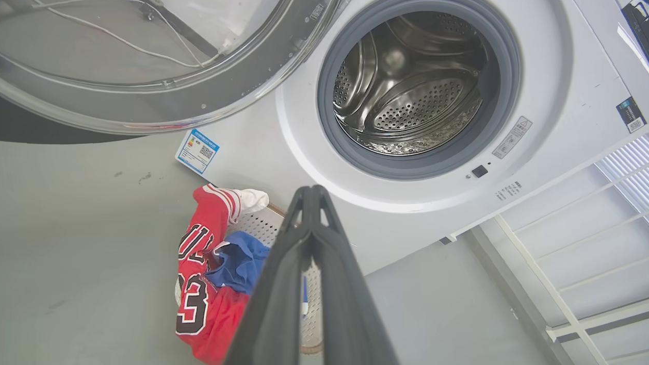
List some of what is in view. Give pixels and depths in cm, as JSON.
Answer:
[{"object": "white rack", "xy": [562, 265], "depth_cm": 148.7}]

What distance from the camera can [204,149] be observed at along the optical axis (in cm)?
57.1

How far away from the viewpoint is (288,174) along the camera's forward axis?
571 millimetres

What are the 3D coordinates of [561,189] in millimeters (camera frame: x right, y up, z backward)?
(1404, -46, -1468)

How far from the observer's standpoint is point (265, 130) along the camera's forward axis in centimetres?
51.4

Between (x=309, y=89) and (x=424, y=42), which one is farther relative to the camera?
(x=424, y=42)

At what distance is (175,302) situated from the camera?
0.46 metres

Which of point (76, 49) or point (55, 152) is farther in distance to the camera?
point (76, 49)

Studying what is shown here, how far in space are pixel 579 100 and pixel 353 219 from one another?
470mm

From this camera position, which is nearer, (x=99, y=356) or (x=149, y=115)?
(x=149, y=115)

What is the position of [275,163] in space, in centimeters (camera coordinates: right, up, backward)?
(-11.1, 4.3, -56.0)

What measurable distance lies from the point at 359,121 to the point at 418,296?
69.6 cm

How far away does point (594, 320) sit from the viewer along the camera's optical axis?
133.7 centimetres

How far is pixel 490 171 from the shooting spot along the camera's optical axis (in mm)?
510

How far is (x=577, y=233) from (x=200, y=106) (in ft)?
6.62

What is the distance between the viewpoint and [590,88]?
37.9cm

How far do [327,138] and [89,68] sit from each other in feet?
2.21

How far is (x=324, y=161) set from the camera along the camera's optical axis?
556mm
